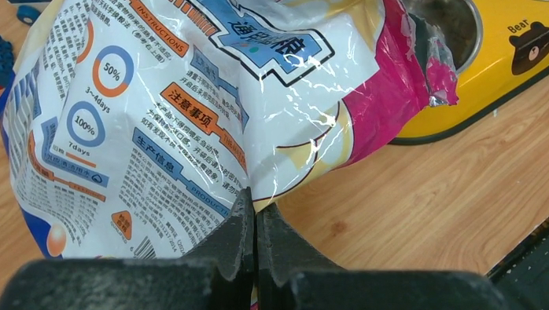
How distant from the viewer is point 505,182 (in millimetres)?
337

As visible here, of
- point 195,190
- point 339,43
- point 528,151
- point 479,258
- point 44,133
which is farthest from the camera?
point 528,151

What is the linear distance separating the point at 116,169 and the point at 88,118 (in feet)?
0.10

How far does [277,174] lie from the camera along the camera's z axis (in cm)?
12.4

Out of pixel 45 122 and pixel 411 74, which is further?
pixel 45 122

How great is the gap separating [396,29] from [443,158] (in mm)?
246

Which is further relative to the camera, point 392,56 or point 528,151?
point 528,151

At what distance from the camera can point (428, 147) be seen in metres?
0.35

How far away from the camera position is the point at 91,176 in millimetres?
185

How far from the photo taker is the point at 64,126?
179mm

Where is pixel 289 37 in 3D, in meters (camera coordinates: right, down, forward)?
(0.005, -0.046, 0.132)

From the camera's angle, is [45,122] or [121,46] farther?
[45,122]

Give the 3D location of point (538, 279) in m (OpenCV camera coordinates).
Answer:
(0.235, 0.111, 0.310)

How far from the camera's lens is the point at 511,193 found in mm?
334

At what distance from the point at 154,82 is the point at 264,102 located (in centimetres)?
6.1

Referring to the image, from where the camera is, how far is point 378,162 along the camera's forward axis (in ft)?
1.16

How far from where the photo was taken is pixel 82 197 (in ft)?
0.65

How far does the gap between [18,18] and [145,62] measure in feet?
1.35

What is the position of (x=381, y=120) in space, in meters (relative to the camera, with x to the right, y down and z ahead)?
(0.043, -0.014, 0.138)

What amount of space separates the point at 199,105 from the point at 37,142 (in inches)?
4.60

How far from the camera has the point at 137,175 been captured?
0.17 meters

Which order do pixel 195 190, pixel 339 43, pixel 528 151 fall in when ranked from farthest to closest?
pixel 528 151
pixel 195 190
pixel 339 43

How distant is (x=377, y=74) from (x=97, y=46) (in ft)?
0.43
